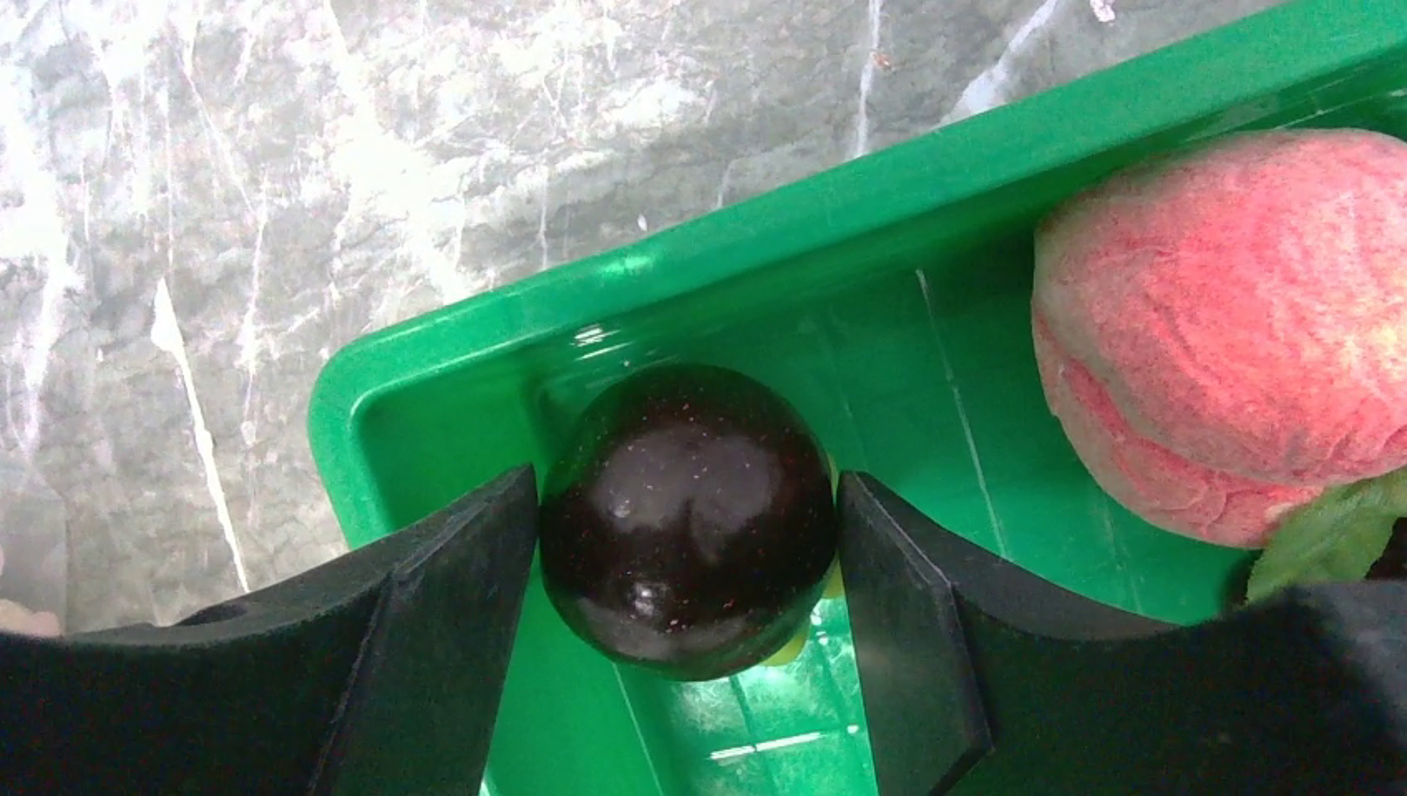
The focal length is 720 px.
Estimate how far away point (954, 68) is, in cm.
16.4
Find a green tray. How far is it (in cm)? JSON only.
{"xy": [842, 289], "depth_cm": 17.4}
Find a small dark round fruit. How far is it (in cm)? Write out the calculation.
Location: (691, 523)
Edges: (634, 663), (747, 376)
Apparent span = √((747 - 634)² + (663 - 376)²) = 308 px
Actual span ≈ 5.6 cm
Distance = focal length · actual span / apparent span = 720 · 5.6 / 308 = 13.1 cm
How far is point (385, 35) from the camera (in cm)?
18.6
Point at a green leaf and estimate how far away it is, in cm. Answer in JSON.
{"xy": [1326, 546], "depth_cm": 11.7}
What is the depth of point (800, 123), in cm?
17.2
